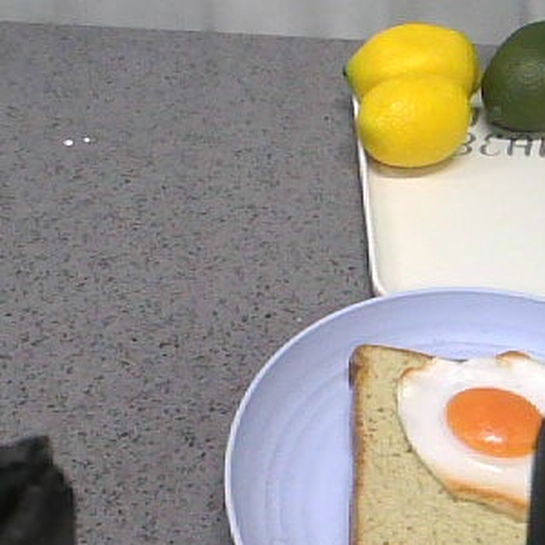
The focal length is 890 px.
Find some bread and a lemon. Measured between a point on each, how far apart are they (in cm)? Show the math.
Bread: pixel (418, 538), depth ~ 32.9 cm
Lemon: pixel (415, 117), depth ~ 53.6 cm
Difference in the image plane ~ 20.1 cm
Depth difference = 53.6 - 32.9 = 20.7 cm
Total distance = sqrt(difference in the image plane**2 + depth difference**2) = sqrt(20.1**2 + 20.7**2) = 28.9 cm
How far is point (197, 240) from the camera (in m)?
0.501
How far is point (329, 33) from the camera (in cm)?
72.4
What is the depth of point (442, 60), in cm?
56.8
